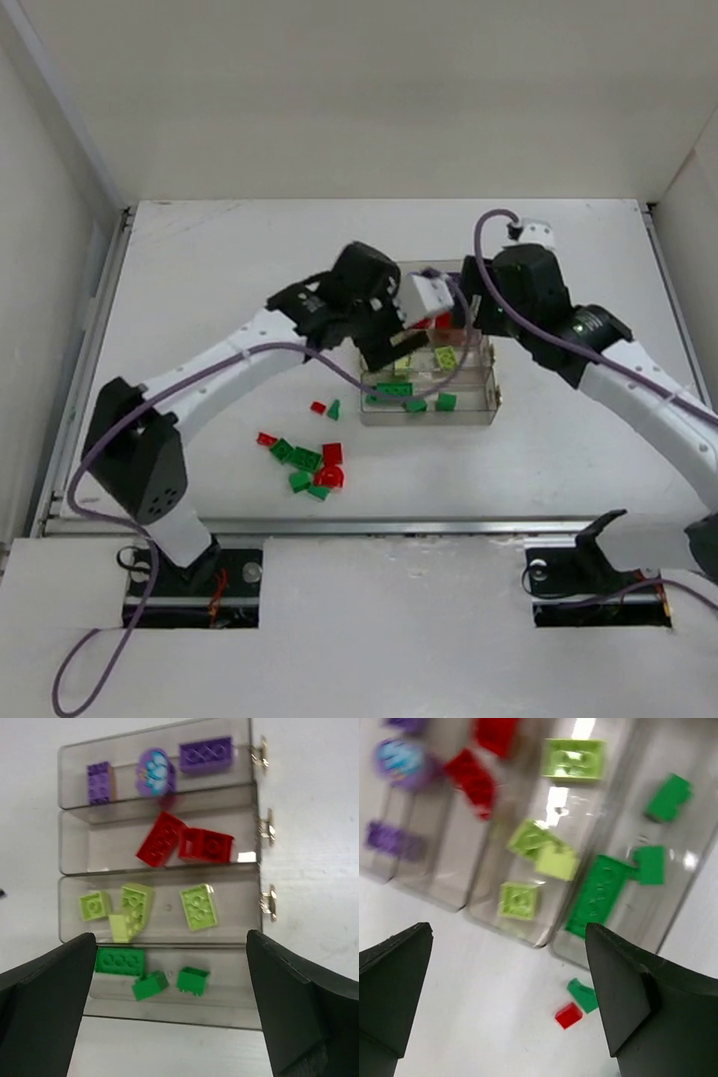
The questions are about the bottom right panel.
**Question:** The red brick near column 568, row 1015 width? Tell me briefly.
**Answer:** 2.6 cm, roughly.

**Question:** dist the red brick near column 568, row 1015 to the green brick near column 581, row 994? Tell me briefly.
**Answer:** Roughly 2.9 cm in a straight line.

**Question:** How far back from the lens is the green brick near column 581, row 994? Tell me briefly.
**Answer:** It's 29.7 cm away.

